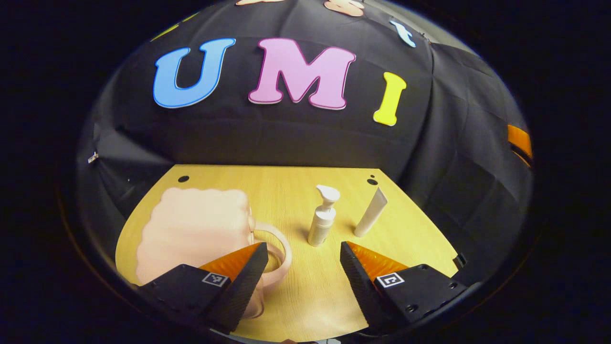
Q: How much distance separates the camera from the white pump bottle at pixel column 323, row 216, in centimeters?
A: 28 cm.
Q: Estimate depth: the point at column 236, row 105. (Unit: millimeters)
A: 447 mm.
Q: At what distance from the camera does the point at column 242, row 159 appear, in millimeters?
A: 586 mm.
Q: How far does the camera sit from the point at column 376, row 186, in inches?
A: 25 in.
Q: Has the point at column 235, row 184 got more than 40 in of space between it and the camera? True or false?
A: False.
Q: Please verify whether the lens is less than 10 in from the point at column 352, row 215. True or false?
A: False.
